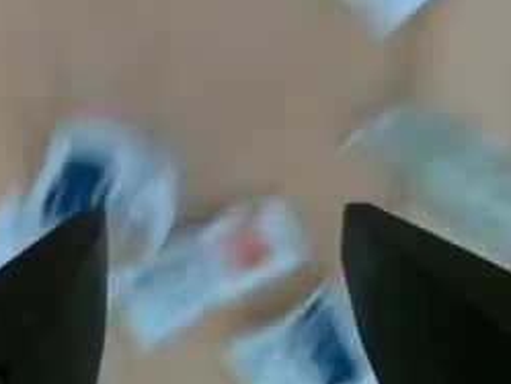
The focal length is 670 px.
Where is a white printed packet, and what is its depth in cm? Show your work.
Pixel: (224, 261)
Opposite edges: (125, 315), (299, 218)
Apparent size = √((299 − 125)² + (315 − 218)²) = 199 px
Physical size ≈ 6.7 cm
Distance from the camera = focal length × physical size / apparent size = 670 × 6.7 / 199 = 22.6 cm
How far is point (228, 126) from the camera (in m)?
0.216
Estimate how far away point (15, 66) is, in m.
0.204
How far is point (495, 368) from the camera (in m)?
0.065
